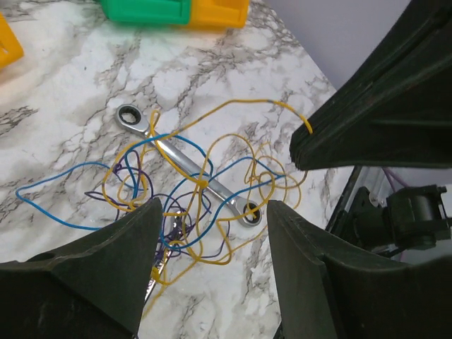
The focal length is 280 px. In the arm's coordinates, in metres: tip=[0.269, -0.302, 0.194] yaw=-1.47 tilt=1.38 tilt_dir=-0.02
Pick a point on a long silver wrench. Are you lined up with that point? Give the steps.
Long silver wrench: pixel (140, 127)
Where the gripper would land, going straight down: (131, 257)
Error right in the image ≈ -0.015 m, after correcting for the viewing angle (in raw pixels, the point is right of the landing spot)
Error up in the image ≈ 0.148 m
Image right, in the arm's axes = (cos(yaw), sin(yaw)) = (cos(-1.47), sin(-1.47)) = (0.101, -0.995)
Image up, in the arm's axes = (-sin(yaw), cos(yaw)) = (0.995, 0.101)
Move = error right × image right + error up × image up = -0.015 × (0.101, -0.995) + 0.148 × (0.995, 0.101) = (0.146, 0.030) m
Goal = tip + move = (0.269, -0.302) + (0.146, 0.030) = (0.415, -0.272) m
Distance to move = √(0.146² + 0.030²) = 0.149 m
Lined up (within 0.02 m)? 0.149 ≥ 0.02, so no
